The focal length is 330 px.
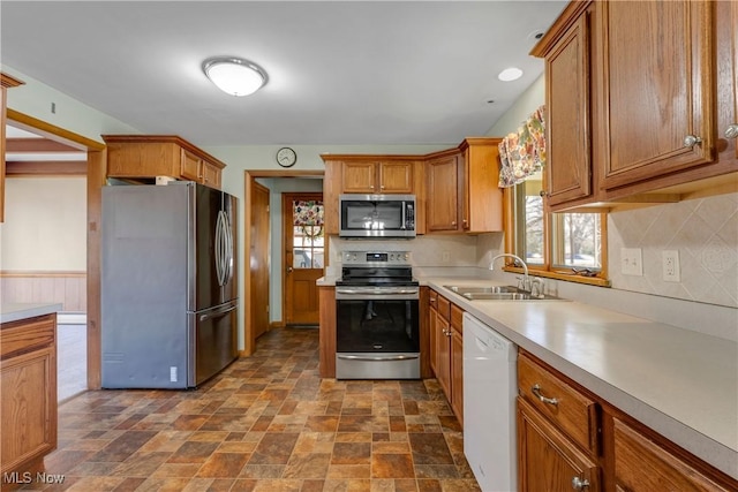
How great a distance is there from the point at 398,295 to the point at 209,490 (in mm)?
1886

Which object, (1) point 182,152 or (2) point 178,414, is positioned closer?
(2) point 178,414

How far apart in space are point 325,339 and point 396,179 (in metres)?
1.76

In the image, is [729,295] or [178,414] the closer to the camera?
[729,295]

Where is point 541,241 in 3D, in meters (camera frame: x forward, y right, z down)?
(2.42, 1.27, -0.03)

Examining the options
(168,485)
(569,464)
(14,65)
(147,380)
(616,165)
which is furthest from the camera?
(147,380)

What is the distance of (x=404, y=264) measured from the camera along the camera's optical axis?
145 inches

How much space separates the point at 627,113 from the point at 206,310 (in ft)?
10.3

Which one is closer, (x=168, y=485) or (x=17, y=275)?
(x=168, y=485)

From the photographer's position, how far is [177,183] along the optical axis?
112 inches

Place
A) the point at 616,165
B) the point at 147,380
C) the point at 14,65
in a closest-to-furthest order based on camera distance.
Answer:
the point at 616,165 → the point at 14,65 → the point at 147,380

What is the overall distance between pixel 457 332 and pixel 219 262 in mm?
2288

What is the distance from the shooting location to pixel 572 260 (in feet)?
6.72

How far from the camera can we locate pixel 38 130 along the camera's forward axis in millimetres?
2424

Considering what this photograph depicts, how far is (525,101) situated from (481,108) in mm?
391

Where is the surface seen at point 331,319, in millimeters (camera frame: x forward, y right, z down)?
(3074, -352, 693)

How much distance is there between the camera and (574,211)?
1483mm

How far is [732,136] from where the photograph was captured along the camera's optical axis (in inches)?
27.7

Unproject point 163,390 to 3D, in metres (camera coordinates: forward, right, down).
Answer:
(2.84, -1.78, 1.25)

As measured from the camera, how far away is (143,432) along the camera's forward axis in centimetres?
217

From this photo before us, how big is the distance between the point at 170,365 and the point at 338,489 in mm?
1924

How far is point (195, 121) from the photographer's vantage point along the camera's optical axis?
3.12m

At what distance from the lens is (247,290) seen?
3.81 metres
